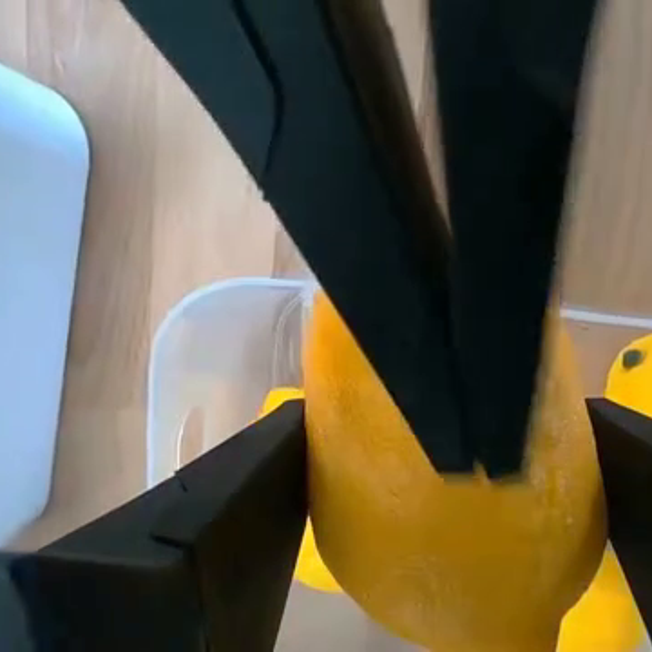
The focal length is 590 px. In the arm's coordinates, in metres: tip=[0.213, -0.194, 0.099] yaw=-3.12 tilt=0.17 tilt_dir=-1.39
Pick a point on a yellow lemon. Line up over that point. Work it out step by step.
Yellow lemon: pixel (439, 542)
Spot straight below the gripper: (444, 434)
Offset right in the image: about -0.002 m
Offset up in the image: about -0.005 m
Image right, in the arm's axes = (cos(yaw), sin(yaw)) = (cos(-3.12), sin(-3.12)) = (-1.000, -0.022)
Image up, in the arm's axes = (-sin(yaw), cos(yaw)) = (0.022, -1.000)
Move = offset right * image right + offset up * image up = -0.002 * (-1.000, -0.022) + (-0.005) * (0.022, -1.000) = (0.002, 0.005) m
Goal = tip + move = (0.213, -0.194) + (0.002, 0.005) = (0.215, -0.189) m
Length of the move = sqrt(0.002^2 + 0.005^2) = 0.005 m
Lined up to begin with (within 0.02 m)? 0.005 < 0.02, so yes
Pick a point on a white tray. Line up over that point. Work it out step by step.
White tray: pixel (6, 236)
Spot straight below the gripper: (444, 434)
Offset right in the image: about -0.125 m
Offset up in the image: about 0.036 m
Image right, in the arm's axes = (cos(yaw), sin(yaw)) = (cos(-3.12), sin(-3.12)) = (-1.000, -0.022)
Image up, in the arm's axes = (-sin(yaw), cos(yaw)) = (0.022, -1.000)
Move = offset right * image right + offset up * image up = -0.125 * (-1.000, -0.022) + 0.036 * (0.022, -1.000) = (0.126, -0.033) m
Goal = tip + move = (0.213, -0.194) + (0.126, -0.033) = (0.339, -0.227) m
Length of the move = sqrt(0.126^2 + (-0.033)^2) = 0.130 m
Lined up to begin with (within 0.02 m)? 0.130 >= 0.02, so no
